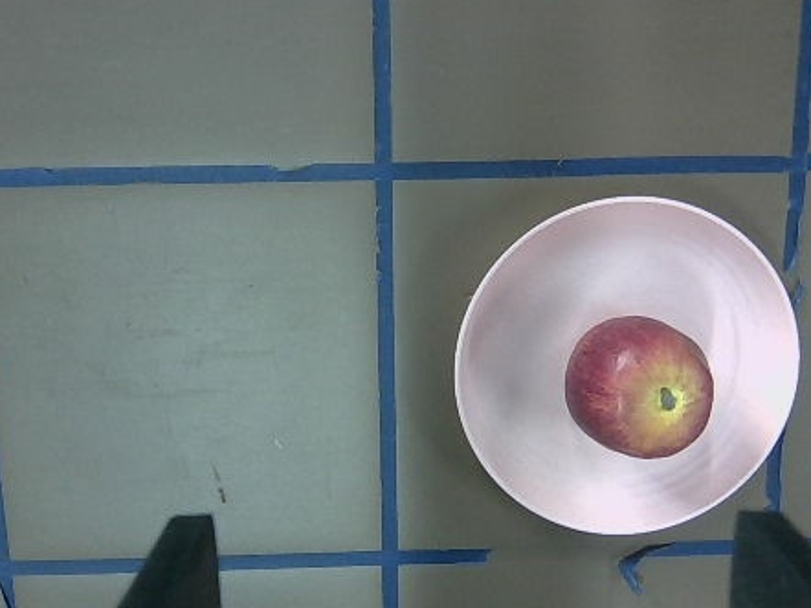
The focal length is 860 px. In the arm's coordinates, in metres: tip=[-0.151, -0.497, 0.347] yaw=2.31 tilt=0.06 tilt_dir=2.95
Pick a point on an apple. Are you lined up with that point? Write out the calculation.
Apple: at (639, 384)
Spot straight below the gripper: (416, 291)
Gap right in the image ≈ 0.111 m
Gap up in the image ≈ -0.040 m
Image right, in the arm's axes = (cos(yaw), sin(yaw)) = (cos(2.31), sin(2.31)) = (-0.674, 0.739)
Image up, in the arm's axes = (-sin(yaw), cos(yaw)) = (-0.739, -0.674)
Move = gap right * image right + gap up * image up = 0.111 * (-0.674, 0.739) + (-0.040) * (-0.739, -0.674) = (-0.045, 0.109) m
Goal = tip + move = (-0.151, -0.497) + (-0.045, 0.109) = (-0.196, -0.388) m
Distance to move = sqrt((-0.045)^2 + 0.109^2) = 0.118 m
Lined up (within 0.02 m)? 0.118 >= 0.02, so no
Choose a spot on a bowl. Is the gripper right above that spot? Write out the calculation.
Bowl: at (663, 259)
Spot straight below the gripper: (416, 291)
Gap right in the image ≈ 0.141 m
Gap up in the image ≈ 0.016 m
Image right, in the arm's axes = (cos(yaw), sin(yaw)) = (cos(2.31), sin(2.31)) = (-0.674, 0.739)
Image up, in the arm's axes = (-sin(yaw), cos(yaw)) = (-0.739, -0.674)
Move = gap right * image right + gap up * image up = 0.141 * (-0.674, 0.739) + 0.016 * (-0.739, -0.674) = (-0.107, 0.093) m
Goal = tip + move = (-0.151, -0.497) + (-0.107, 0.093) = (-0.258, -0.404) m
Distance to move = sqrt((-0.107)^2 + 0.093^2) = 0.142 m
Lined up (within 0.02 m)? 0.142 >= 0.02, so no
